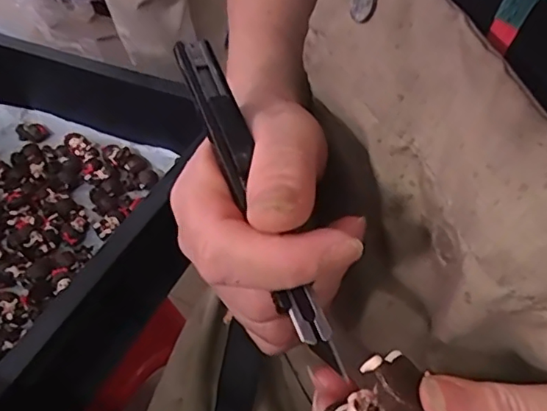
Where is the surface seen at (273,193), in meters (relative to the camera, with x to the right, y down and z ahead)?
(0.000, -0.004, 0.167)

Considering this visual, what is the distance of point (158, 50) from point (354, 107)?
2.917ft

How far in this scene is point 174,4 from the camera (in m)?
1.031

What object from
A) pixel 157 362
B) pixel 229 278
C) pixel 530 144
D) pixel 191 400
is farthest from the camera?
pixel 157 362

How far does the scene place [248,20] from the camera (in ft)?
1.005

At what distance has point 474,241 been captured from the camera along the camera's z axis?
0.560 feet

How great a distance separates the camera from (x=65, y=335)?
438 mm

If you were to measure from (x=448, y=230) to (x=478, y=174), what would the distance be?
2.8cm

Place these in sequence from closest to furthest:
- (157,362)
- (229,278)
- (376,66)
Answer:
1. (229,278)
2. (376,66)
3. (157,362)

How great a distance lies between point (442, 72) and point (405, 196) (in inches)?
1.98

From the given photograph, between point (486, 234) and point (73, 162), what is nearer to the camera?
point (486, 234)

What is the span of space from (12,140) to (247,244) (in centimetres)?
68.2

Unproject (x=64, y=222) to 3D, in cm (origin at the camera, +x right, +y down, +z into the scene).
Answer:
(-23.6, 1.9, 62.9)

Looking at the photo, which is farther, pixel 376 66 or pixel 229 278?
pixel 376 66

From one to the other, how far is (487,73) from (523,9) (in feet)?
0.075

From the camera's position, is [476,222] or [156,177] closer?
[476,222]

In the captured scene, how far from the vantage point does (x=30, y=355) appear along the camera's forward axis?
41.1 cm

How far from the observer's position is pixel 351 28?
0.656ft

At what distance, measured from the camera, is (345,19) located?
20.3 cm

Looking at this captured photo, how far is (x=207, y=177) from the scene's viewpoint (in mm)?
199

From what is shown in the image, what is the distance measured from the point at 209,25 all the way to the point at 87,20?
80.3 cm

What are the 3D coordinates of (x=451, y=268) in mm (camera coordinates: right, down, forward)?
(60, 21, 190)

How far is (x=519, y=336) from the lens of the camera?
193 mm
